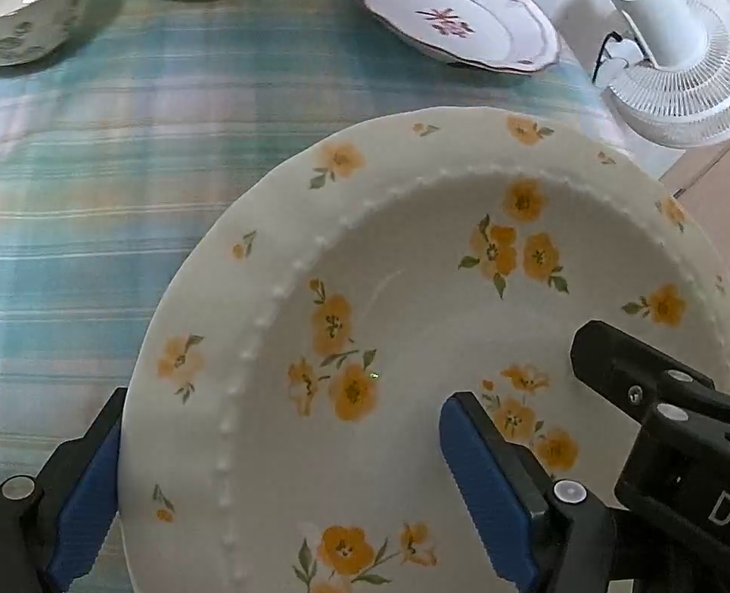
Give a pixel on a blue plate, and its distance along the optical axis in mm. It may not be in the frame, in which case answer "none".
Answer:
none
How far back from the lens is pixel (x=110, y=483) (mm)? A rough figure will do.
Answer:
about 82 millimetres
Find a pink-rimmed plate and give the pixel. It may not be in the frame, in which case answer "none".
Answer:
(x=453, y=7)
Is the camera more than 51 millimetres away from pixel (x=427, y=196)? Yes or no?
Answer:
yes
